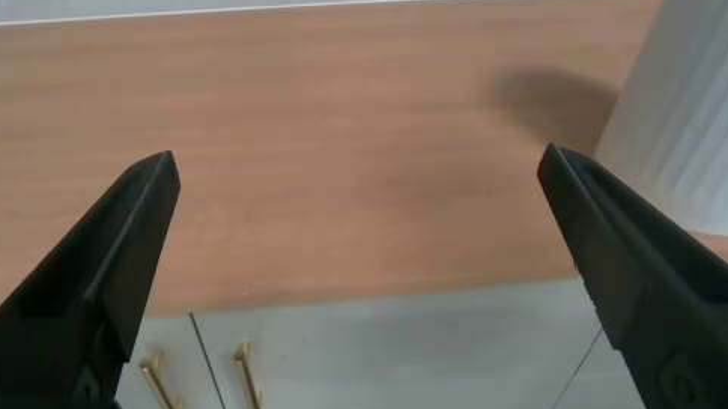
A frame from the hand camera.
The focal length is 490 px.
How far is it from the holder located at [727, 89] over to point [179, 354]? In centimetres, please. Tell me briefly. About 48.3cm apart.
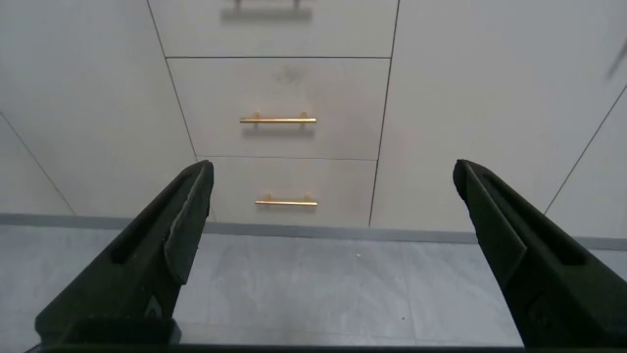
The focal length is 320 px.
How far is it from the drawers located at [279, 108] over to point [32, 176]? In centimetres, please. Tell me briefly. About 69.2cm apart.
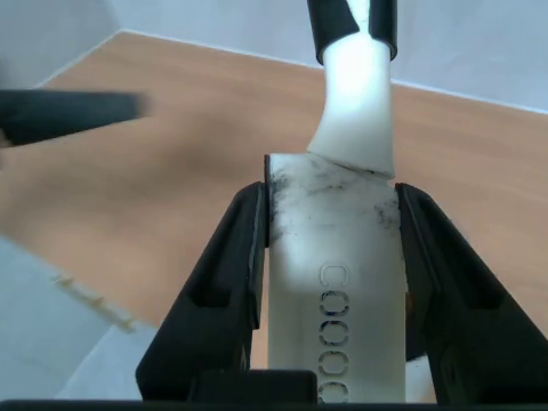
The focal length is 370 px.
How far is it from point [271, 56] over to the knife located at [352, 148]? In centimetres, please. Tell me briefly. About 76.3cm apart.
